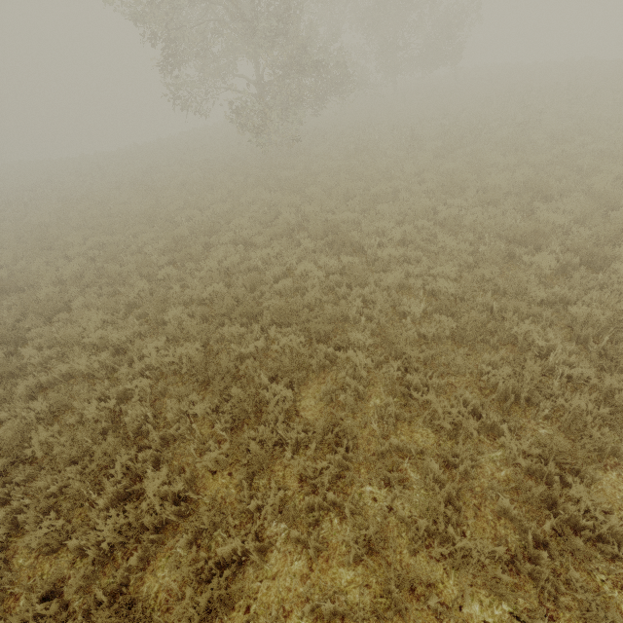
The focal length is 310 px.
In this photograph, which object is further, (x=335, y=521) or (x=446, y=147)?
(x=446, y=147)

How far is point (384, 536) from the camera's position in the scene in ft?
11.9

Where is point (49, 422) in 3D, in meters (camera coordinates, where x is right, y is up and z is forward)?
(-4.76, -2.02, 5.65)

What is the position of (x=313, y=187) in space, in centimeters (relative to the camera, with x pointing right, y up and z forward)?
(9, 466, 1170)

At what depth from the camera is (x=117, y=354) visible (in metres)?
7.04

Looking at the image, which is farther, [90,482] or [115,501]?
[90,482]

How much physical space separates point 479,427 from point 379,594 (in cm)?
231

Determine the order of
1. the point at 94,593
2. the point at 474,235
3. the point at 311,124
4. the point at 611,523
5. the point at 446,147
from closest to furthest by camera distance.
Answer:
the point at 611,523 → the point at 94,593 → the point at 474,235 → the point at 446,147 → the point at 311,124

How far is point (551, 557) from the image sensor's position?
316 centimetres

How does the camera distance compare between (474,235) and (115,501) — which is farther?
(474,235)

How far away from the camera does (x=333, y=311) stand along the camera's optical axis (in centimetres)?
653

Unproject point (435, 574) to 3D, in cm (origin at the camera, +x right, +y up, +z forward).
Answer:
(132, -280, 331)

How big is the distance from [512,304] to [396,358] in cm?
220

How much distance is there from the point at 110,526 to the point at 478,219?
9.20 metres

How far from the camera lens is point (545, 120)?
516 inches

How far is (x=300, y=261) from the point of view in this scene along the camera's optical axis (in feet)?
28.2

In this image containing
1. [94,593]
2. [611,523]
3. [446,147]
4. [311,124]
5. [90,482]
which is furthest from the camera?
[311,124]

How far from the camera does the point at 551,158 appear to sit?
10633 millimetres

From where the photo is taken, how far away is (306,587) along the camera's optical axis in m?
3.41

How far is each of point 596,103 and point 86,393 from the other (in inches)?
910

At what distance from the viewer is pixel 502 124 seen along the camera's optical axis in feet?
46.4
